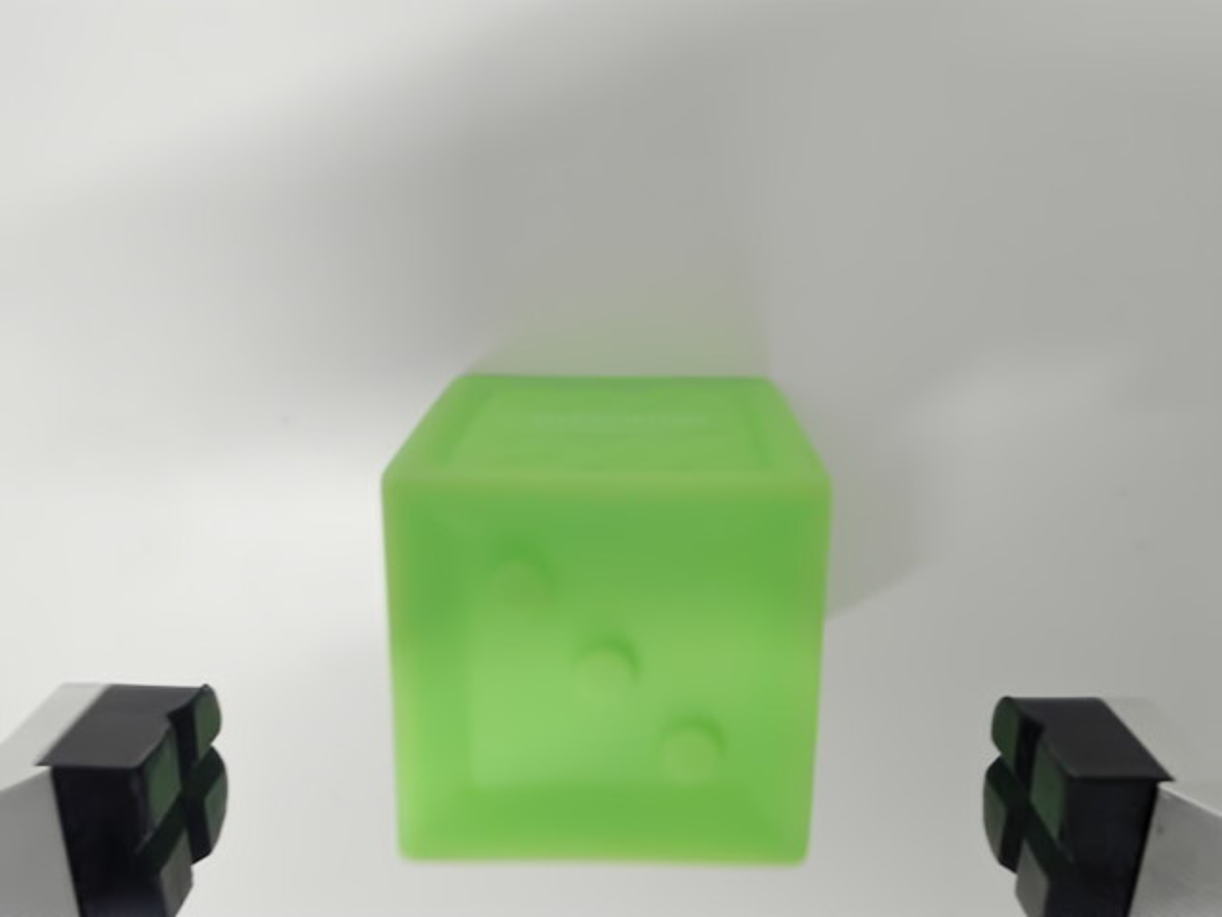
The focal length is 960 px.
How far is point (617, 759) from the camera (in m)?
0.120
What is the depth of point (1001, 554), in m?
0.168
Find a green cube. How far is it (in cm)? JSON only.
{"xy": [608, 543], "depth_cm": 11.2}
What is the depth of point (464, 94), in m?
0.148
